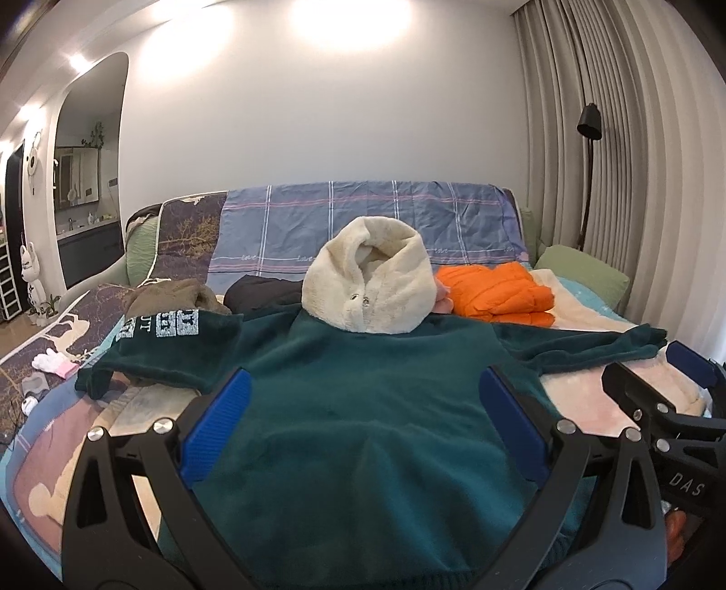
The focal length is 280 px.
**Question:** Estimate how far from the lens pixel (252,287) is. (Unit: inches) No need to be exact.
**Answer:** about 24in

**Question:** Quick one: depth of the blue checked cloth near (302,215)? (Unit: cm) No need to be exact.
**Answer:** about 123cm

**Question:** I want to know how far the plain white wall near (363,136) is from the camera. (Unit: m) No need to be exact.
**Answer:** about 1.36m

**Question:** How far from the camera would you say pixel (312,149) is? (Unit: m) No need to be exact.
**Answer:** about 1.36m

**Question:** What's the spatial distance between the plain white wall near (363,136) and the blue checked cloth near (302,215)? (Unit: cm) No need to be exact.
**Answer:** about 58cm

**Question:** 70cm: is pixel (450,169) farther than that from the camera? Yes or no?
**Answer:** yes

